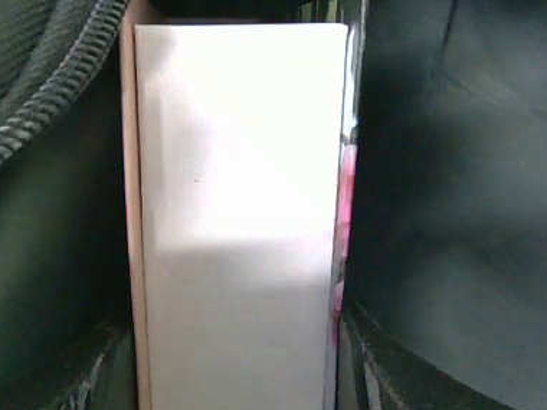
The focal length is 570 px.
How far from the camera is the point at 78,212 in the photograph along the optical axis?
0.116 m

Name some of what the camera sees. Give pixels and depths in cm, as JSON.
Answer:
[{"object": "zipper", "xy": [12, 133], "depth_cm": 9.3}, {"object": "book", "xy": [236, 203], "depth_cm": 11.5}]

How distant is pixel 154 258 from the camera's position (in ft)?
0.383

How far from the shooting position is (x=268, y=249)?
0.118 metres

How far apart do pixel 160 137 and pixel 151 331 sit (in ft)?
0.137

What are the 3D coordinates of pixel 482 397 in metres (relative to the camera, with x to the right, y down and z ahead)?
(0.030, 0.028, 0.080)

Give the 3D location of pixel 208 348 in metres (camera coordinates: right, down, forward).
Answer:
(-0.014, 0.031, 0.122)

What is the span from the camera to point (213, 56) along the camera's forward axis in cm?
10.7

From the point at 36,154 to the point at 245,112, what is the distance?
0.040 m

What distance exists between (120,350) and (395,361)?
0.051 meters

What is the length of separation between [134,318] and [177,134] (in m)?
0.040

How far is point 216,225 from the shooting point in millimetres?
116

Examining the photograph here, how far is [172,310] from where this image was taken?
11.9cm

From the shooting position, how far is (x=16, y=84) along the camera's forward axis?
9.6 cm

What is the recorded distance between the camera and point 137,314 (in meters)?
0.118
